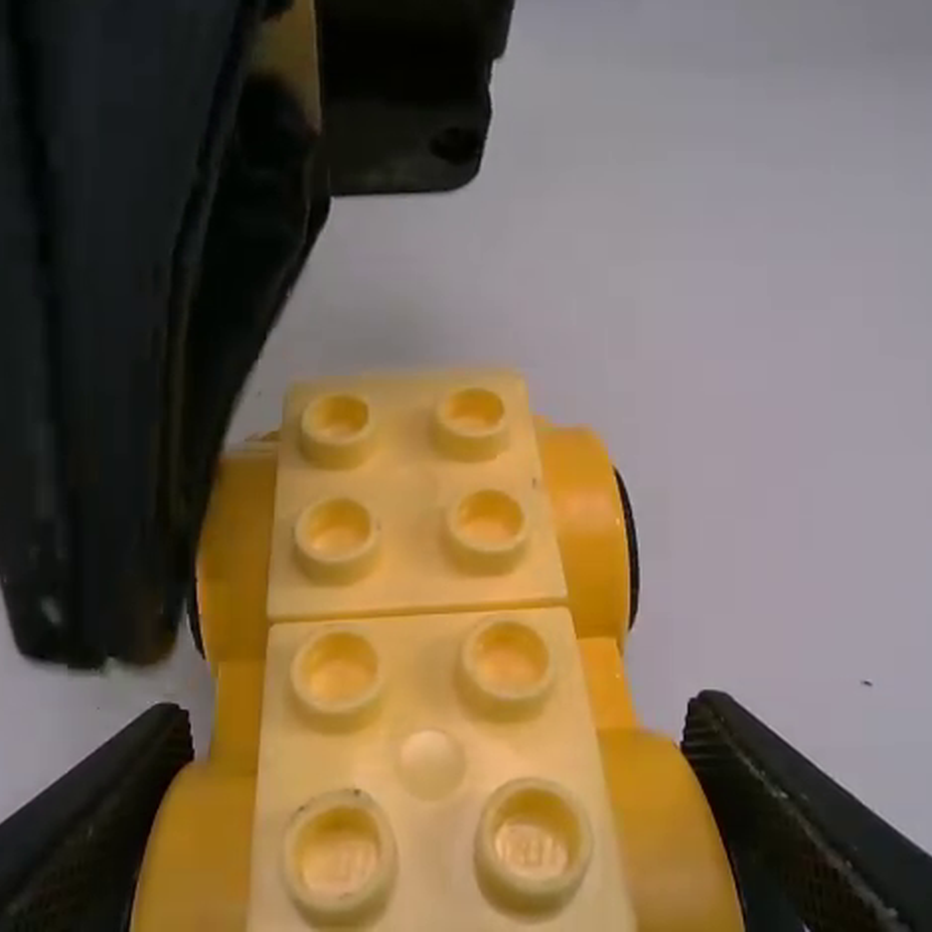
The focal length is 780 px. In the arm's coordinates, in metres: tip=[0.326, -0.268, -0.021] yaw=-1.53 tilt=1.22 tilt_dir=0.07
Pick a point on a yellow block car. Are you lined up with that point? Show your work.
Yellow block car: at (418, 495)
Going straight down, the gripper lands at: (438, 744)
Gap right in the image ~ 0.000 m
Gap up in the image ~ 0.018 m
Image right, in the arm's axes = (cos(yaw), sin(yaw)) = (cos(-1.53), sin(-1.53)) = (0.041, -0.999)
Image up, in the arm's axes = (-sin(yaw), cos(yaw)) = (0.999, 0.041)
Move = gap right * image right + gap up * image up = 0.000 * (0.041, -0.999) + 0.018 * (0.999, 0.041) = (0.018, 0.001) m
Goal = tip + move = (0.326, -0.268) + (0.018, 0.001) = (0.344, -0.267) m
Length of the move = sqrt(0.018**2 + 0.001**2) = 0.018 m
Lined up (within 0.02 m)? 0.018 < 0.02, so yes
